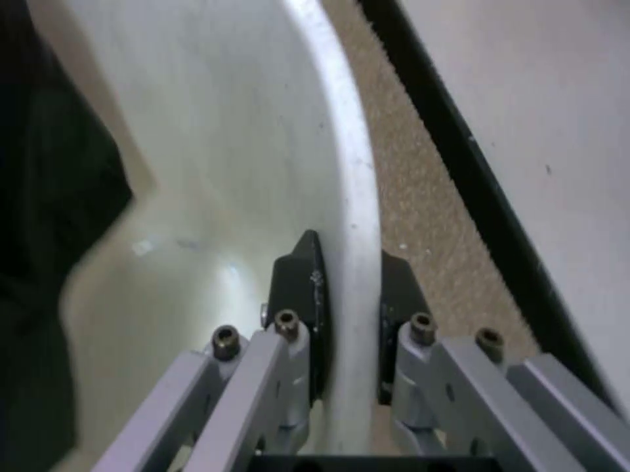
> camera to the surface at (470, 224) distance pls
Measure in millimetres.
approximately 439 mm
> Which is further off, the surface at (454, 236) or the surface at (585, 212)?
the surface at (454, 236)
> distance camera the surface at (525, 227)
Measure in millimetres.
approximately 378 mm
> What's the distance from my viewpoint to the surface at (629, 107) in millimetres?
approximately 261 mm
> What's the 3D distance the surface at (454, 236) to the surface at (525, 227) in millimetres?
approximately 84 mm
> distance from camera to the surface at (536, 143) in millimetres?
approximately 337 mm
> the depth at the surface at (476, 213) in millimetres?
approximately 429 mm
